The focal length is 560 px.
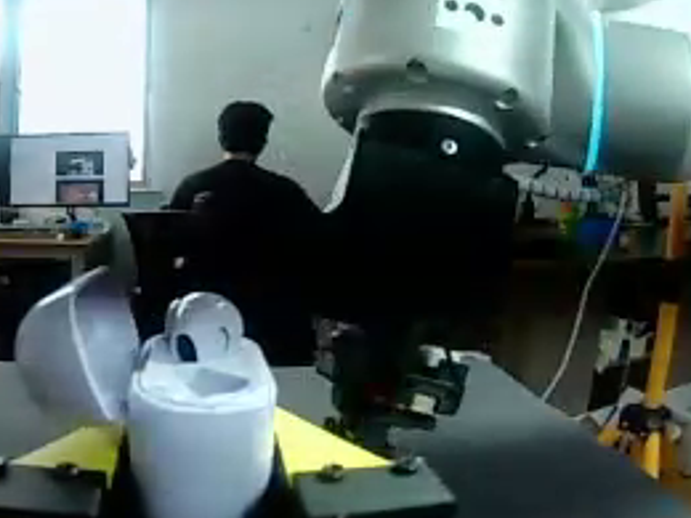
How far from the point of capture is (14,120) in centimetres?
247.7

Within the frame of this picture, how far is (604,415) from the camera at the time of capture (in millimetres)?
1505

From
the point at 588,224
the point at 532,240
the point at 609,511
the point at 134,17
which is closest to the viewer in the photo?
the point at 609,511

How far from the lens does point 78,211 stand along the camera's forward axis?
90.04 inches

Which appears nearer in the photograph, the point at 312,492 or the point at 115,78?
the point at 312,492

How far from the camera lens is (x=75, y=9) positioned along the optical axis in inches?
97.67

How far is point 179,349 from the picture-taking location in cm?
9.6

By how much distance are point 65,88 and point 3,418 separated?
2597 millimetres

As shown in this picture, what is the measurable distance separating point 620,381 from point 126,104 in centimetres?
255.0

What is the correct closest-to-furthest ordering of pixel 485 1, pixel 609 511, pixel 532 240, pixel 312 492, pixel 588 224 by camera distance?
pixel 312 492 < pixel 485 1 < pixel 609 511 < pixel 532 240 < pixel 588 224

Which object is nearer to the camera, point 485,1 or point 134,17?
point 485,1

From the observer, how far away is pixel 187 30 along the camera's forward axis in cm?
259.9

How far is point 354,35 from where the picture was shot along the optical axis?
19.6cm

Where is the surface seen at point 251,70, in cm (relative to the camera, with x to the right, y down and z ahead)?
(-45.9, -96.1, 271.3)

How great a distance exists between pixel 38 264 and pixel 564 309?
1993 millimetres

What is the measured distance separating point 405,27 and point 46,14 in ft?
9.851

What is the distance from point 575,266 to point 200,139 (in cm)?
192.7

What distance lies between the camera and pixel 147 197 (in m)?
2.612

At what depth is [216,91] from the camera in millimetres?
2689

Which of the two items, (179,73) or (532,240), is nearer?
(532,240)

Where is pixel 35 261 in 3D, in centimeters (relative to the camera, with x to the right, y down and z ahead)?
(-127.5, 3.0, 207.3)

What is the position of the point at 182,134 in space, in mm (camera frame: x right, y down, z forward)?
(-813, -630, 2681)

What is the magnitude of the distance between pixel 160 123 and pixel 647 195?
103.37 inches
